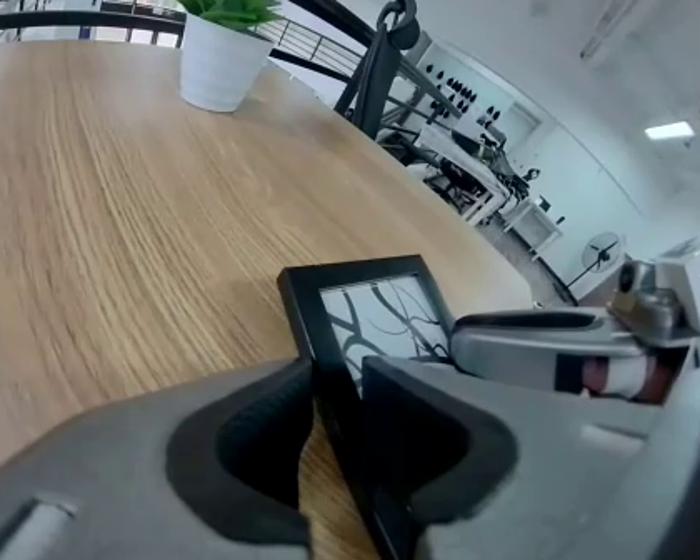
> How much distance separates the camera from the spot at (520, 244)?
Approx. 4427 millimeters
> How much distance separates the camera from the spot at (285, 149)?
Approx. 264 millimeters
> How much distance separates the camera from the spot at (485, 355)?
Approx. 131 millimeters
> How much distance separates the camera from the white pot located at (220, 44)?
Approx. 161 millimeters
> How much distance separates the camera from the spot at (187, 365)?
Approx. 103 millimeters
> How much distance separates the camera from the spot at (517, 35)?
Approx. 2810 millimeters
